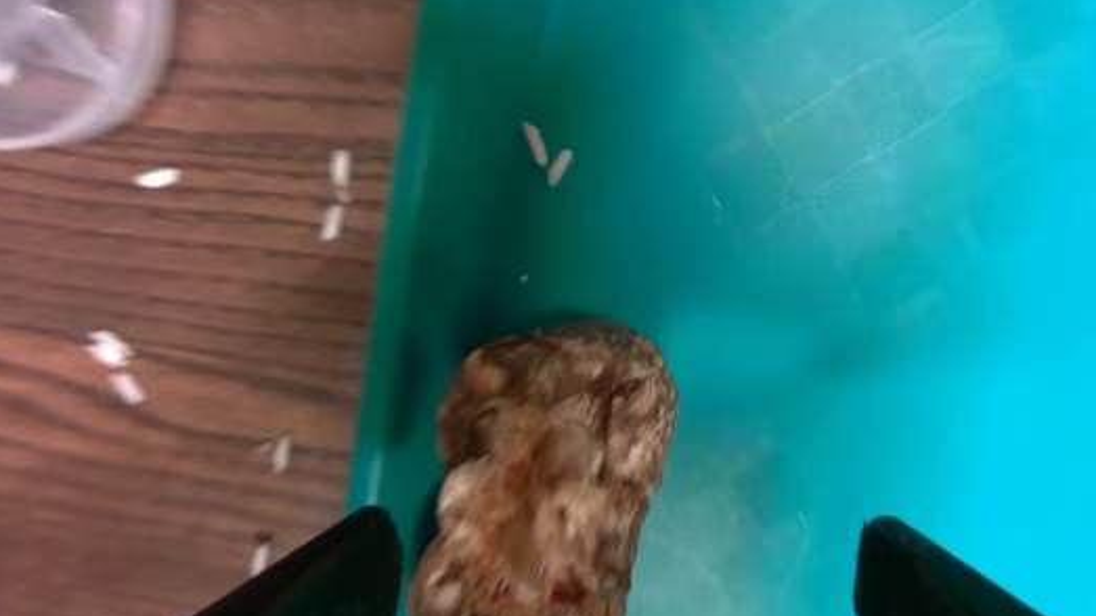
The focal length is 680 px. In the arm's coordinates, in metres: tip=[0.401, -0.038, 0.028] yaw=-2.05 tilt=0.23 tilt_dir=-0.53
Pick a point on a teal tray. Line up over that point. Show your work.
Teal tray: pixel (965, 239)
Going straight down, the gripper lands at: (624, 522)
Gap right in the image ≈ 0.059 m
Gap up in the image ≈ 0.040 m
Image right, in the arm's axes = (cos(yaw), sin(yaw)) = (cos(-2.05), sin(-2.05)) = (-0.461, -0.887)
Image up, in the arm's axes = (-sin(yaw), cos(yaw)) = (0.887, -0.461)
Move = gap right · image right + gap up · image up = 0.059 · (-0.461, -0.887) + 0.040 · (0.887, -0.461) = (0.008, -0.071) m
New position = tip + move = (0.401, -0.038) + (0.008, -0.071) = (0.409, -0.109) m
Length of the move = √(0.008² + (-0.071)²) = 0.071 m
Lined up before moving (within 0.02 m)? 0.071 ≥ 0.02, so no
